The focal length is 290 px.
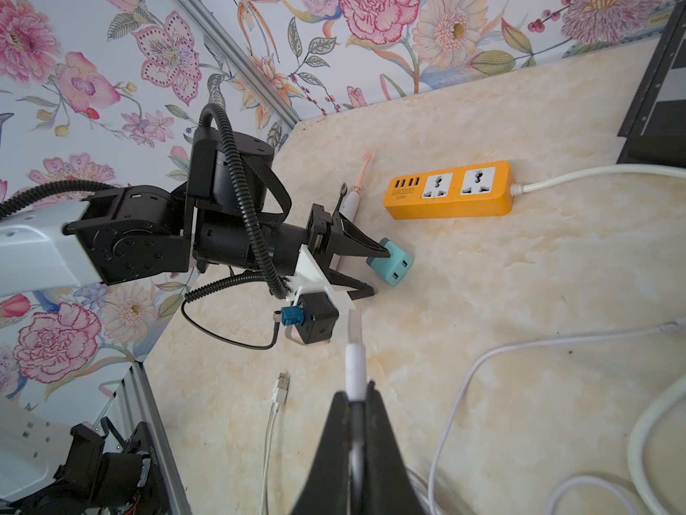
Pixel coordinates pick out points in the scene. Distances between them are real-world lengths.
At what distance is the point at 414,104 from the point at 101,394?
923 millimetres

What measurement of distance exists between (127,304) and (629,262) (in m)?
0.905

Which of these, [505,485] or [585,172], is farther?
[585,172]

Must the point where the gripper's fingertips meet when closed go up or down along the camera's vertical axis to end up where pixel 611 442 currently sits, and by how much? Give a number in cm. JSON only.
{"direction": "down", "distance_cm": 7.0}

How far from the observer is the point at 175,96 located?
2.292ft

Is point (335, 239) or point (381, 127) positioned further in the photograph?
point (381, 127)

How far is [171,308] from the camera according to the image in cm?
78.1

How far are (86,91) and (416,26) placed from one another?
664 millimetres

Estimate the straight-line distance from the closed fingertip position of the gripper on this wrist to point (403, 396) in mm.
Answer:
221

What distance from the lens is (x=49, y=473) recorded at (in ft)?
1.246

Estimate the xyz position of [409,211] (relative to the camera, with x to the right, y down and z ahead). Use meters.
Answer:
(0.089, -0.058, 0.377)

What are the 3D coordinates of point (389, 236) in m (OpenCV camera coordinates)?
(0.066, -0.028, 0.404)

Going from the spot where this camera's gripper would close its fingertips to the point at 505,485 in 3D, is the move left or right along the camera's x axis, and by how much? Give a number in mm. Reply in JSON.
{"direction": "right", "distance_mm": 118}

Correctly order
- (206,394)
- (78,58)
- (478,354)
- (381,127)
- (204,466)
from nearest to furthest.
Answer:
1. (478,354)
2. (204,466)
3. (206,394)
4. (381,127)
5. (78,58)

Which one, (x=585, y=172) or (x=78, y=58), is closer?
(x=585, y=172)

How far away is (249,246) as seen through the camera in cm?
29.2

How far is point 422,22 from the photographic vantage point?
438 mm

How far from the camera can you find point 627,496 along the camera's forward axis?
179mm

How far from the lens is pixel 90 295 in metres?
0.671

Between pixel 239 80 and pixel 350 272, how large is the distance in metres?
0.656

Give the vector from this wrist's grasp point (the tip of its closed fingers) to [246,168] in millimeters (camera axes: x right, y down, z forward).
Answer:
(-85, -117, 146)

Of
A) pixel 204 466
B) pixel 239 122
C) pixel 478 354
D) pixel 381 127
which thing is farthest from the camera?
pixel 239 122

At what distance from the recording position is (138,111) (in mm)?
661

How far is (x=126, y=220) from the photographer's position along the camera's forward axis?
0.237 meters

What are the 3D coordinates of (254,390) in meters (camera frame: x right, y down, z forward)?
(-0.128, 0.180, 0.431)

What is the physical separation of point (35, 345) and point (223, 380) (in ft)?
1.528

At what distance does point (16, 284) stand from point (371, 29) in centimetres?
55.8
